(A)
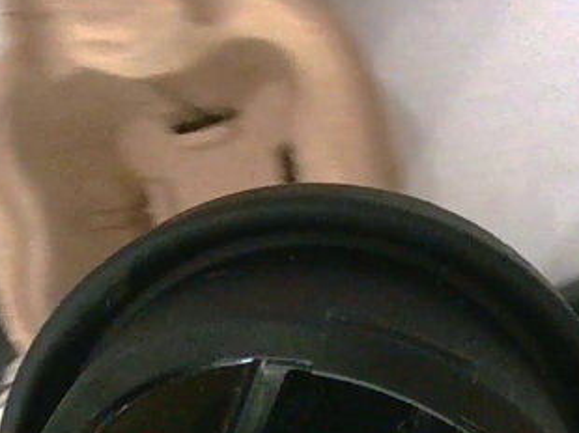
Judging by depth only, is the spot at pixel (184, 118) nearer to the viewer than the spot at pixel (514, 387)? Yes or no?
no
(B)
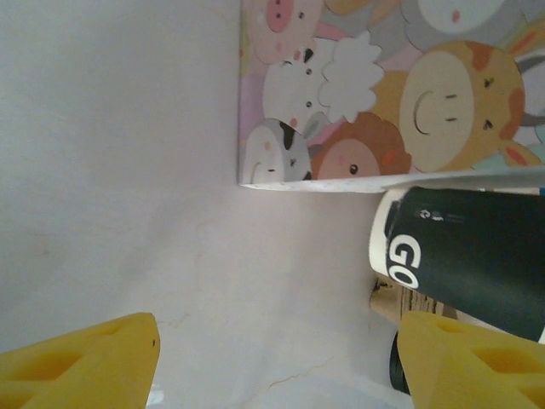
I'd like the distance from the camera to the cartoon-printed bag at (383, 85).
15.4 cm
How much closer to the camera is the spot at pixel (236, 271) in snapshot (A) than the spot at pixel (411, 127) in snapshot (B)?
5.6 cm
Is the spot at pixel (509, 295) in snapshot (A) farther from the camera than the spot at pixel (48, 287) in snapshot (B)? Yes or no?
no
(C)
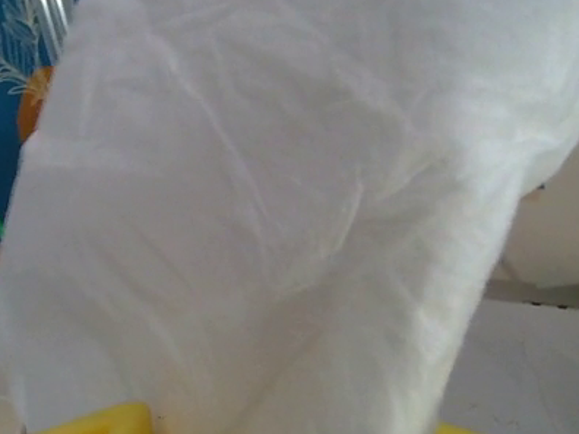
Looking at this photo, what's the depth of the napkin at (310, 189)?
8.0 cm
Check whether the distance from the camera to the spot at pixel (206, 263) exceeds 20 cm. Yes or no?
no
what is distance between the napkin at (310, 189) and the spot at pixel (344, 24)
2.5 cm
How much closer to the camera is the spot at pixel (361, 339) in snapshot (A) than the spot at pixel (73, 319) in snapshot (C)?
3.2 cm
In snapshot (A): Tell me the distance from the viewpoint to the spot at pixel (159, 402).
7.9 cm
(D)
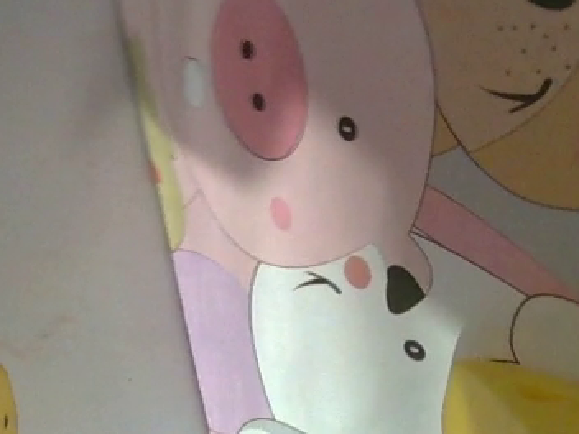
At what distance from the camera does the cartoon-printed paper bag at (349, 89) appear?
9.1 cm
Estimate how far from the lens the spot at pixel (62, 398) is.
12.4 cm
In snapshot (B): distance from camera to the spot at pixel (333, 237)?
32.2 cm
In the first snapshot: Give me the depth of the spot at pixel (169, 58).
18.9 cm
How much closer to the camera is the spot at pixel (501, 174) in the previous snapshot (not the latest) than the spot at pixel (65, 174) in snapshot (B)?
7.7 cm
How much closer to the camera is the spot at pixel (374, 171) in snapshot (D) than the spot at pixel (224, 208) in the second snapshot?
12.7 cm
